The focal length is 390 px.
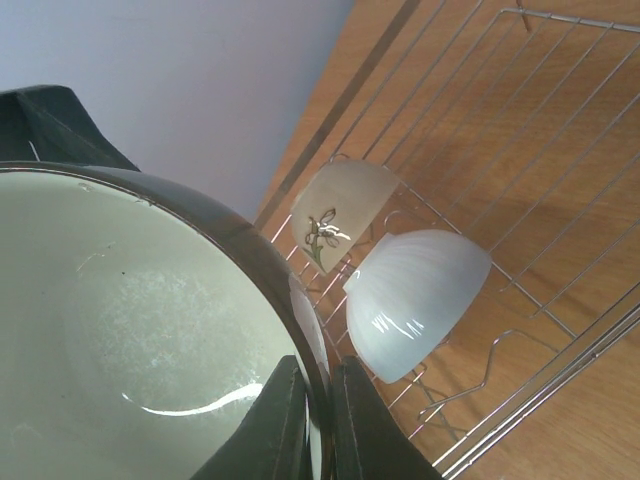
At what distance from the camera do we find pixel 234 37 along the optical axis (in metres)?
0.668

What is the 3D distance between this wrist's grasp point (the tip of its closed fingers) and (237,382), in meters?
0.046

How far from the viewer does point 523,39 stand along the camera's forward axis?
1.262 ft

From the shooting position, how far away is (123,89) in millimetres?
605

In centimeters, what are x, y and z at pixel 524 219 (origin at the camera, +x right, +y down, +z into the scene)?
(17.1, -1.5, 32.2)

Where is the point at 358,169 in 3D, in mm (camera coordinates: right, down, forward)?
(33, -54, 316)

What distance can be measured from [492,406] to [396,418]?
0.301ft

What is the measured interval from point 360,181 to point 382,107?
0.256 meters

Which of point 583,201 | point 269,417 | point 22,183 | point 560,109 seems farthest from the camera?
point 560,109

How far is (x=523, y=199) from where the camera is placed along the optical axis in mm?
328

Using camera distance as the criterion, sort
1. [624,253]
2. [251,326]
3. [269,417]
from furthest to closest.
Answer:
[624,253], [251,326], [269,417]

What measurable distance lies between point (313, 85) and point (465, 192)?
0.487 m

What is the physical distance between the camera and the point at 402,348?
0.773ft

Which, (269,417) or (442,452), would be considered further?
(442,452)

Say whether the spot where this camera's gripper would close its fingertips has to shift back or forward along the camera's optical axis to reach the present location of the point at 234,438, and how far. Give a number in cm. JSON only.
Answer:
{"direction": "back", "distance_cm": 3.9}

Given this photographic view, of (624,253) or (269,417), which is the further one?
(624,253)

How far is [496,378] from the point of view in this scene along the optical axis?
295 mm

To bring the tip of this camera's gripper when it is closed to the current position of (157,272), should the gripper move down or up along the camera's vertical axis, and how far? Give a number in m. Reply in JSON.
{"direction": "up", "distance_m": 0.023}

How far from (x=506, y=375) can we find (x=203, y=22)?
2.162 ft

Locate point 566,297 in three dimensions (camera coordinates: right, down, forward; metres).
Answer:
(0.178, 0.043, 0.278)

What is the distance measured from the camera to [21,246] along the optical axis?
11.5cm

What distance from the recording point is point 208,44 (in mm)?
651

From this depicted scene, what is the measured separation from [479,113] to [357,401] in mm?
394

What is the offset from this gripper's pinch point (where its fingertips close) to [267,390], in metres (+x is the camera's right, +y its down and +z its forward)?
(-0.010, -0.006, -0.024)

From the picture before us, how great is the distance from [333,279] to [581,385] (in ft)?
0.899

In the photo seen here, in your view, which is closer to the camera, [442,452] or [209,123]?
[442,452]

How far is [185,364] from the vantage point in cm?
13.6
